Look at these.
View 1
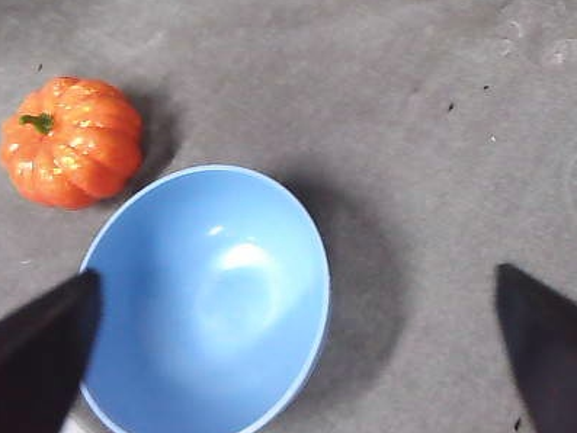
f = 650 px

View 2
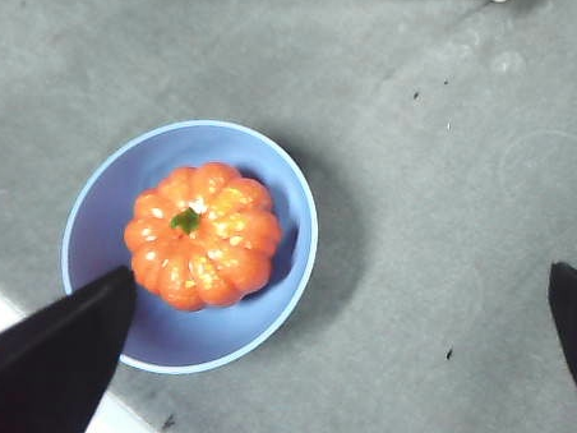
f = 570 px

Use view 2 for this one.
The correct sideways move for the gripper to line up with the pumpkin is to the left.
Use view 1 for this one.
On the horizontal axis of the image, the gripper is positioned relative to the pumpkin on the right.
